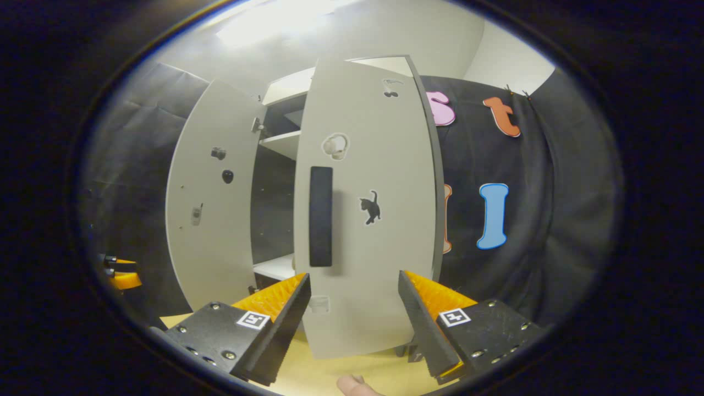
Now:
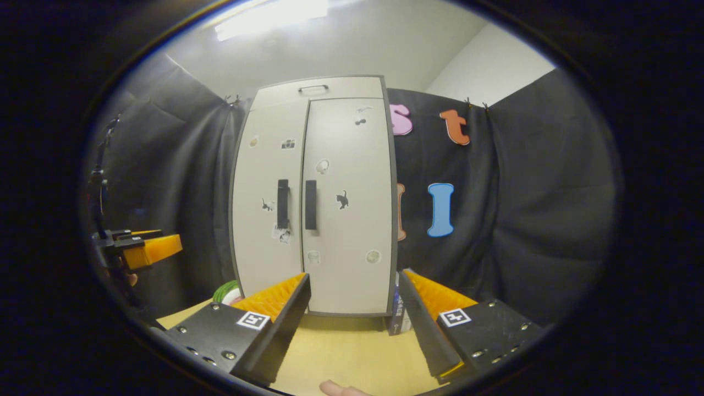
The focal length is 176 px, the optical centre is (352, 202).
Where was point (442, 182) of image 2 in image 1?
[495, 182]
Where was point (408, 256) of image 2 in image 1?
[453, 272]
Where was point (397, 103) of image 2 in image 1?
[433, 90]
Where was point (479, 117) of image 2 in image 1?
[524, 106]
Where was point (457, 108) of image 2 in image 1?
[500, 96]
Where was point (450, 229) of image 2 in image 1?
[502, 239]
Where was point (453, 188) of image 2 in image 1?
[508, 189]
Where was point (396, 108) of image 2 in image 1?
[433, 95]
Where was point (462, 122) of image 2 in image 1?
[508, 111]
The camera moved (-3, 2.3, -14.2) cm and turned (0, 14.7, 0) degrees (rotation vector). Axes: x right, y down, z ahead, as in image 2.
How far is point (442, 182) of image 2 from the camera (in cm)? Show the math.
Same point in image 1: (495, 182)
Lens distortion: too large to triangulate
Depth by eye ~ 84.7 cm
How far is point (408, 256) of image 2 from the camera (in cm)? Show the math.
Same point in image 1: (453, 272)
Lens distortion: too large to triangulate
Depth by eye ~ 84.4 cm
